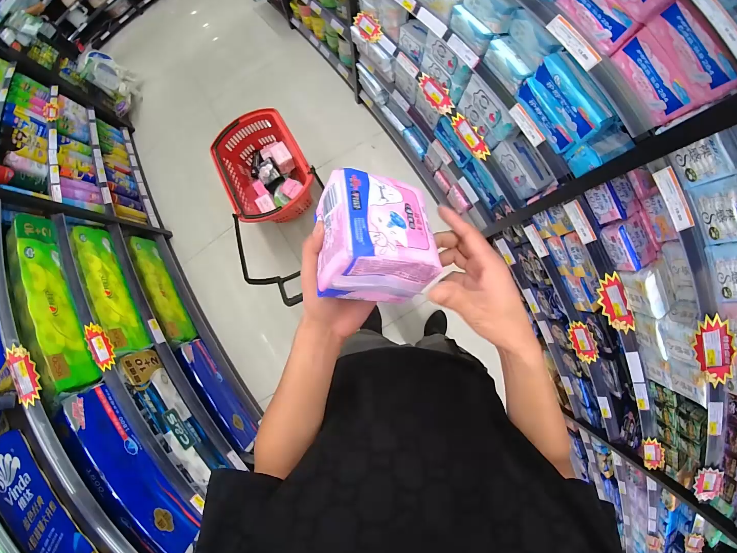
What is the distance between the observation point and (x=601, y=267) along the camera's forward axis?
0.552 m

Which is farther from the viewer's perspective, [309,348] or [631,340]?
[631,340]

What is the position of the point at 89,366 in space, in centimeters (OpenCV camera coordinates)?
(-78.9, 22.8, 59.9)

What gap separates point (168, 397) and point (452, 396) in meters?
0.989

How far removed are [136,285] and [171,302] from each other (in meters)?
0.213

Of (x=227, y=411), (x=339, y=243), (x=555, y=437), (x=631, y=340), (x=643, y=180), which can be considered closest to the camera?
(x=339, y=243)

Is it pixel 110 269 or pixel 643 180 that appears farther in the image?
pixel 110 269

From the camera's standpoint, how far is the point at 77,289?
67.4 centimetres

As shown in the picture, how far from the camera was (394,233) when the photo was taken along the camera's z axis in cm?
26.5

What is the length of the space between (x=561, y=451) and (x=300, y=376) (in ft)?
1.085

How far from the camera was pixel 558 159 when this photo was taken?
0.535 metres

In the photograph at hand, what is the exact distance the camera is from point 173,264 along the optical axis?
54.57 inches

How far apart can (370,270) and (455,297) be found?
7.3cm

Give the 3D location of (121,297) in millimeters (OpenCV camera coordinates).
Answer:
(-911, 52, 899)

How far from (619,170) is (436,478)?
522mm

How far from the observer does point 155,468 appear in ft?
1.980

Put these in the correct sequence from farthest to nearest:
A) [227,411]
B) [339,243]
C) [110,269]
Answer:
[227,411] → [110,269] → [339,243]

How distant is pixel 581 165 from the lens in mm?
477

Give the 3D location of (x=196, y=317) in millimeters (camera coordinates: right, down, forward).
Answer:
(-819, 183, 1340)

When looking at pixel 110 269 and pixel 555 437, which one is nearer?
pixel 555 437

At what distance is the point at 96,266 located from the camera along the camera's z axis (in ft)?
2.694

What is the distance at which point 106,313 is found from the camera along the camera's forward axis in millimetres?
786

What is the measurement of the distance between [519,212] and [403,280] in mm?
677
